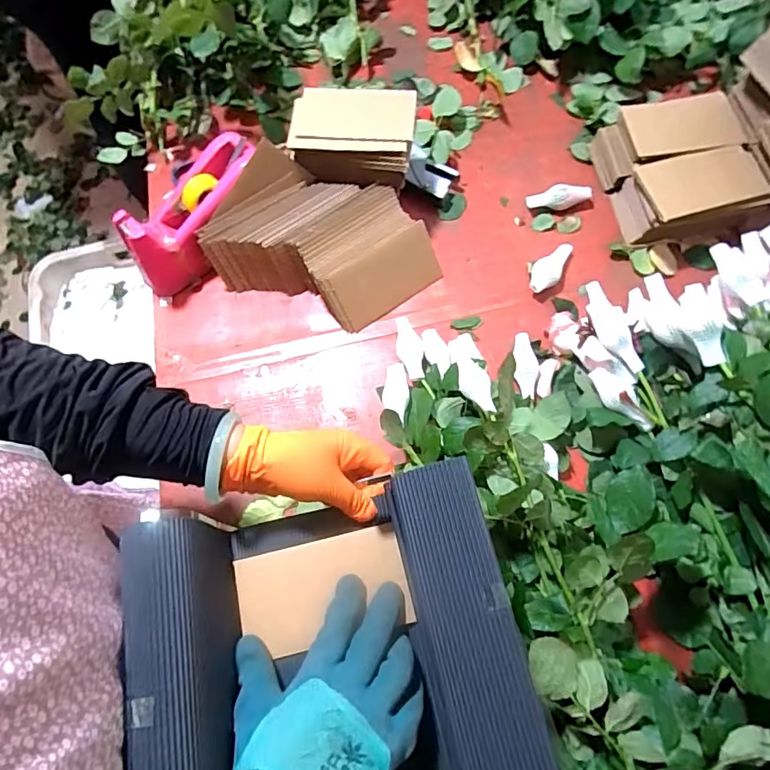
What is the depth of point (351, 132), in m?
0.566
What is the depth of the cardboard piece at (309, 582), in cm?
40.0
